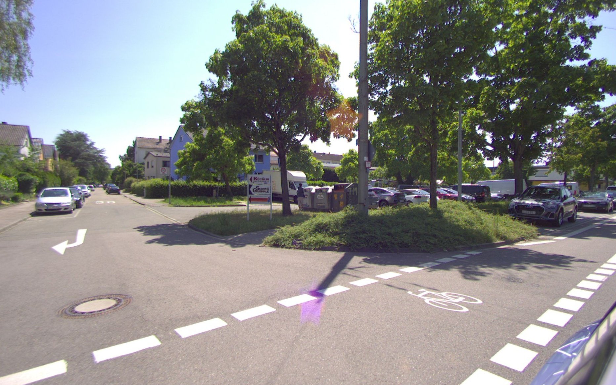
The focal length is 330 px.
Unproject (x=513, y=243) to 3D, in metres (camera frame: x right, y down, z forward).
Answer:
(5.94, 1.41, 9.62)

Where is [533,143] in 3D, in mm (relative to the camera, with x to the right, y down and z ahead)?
(11672, -2468, 17153)

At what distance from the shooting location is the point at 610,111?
104 ft

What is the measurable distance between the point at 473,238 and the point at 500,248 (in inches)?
30.8

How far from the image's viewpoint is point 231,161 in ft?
95.9

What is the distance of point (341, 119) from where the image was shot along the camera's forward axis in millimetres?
16518

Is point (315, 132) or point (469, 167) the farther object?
point (469, 167)

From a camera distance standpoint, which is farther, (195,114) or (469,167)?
(469,167)

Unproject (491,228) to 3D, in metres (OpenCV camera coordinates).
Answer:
(5.87, 1.12, 10.67)

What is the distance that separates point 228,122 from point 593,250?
42.3 feet

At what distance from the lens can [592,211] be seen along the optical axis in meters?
21.1

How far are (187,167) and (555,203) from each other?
90.6 ft

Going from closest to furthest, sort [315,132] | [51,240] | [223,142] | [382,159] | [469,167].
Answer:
[51,240]
[315,132]
[223,142]
[382,159]
[469,167]

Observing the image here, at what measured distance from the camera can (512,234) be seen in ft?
33.1

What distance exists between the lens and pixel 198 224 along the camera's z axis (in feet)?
41.2

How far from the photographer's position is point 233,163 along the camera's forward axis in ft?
97.4

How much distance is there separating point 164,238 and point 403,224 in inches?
276

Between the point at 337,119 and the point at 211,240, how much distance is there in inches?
369

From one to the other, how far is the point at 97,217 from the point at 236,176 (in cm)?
2550

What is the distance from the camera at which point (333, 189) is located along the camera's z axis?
19813 mm

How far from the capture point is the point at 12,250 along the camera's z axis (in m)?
8.13

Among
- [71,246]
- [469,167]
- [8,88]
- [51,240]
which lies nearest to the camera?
[71,246]
